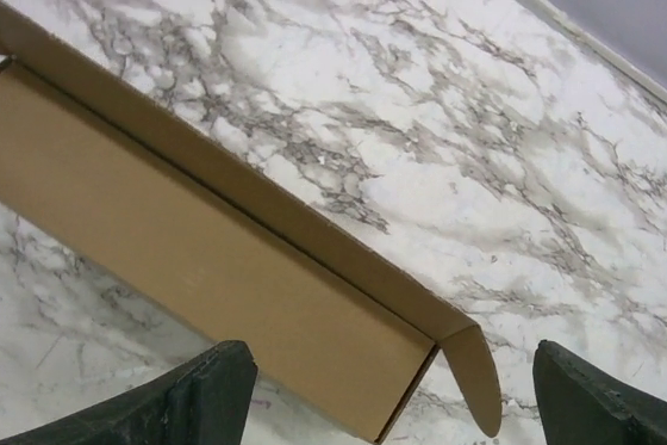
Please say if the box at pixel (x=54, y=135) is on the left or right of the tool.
left
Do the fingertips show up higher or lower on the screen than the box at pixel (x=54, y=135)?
lower
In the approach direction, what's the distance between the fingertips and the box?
135 millimeters
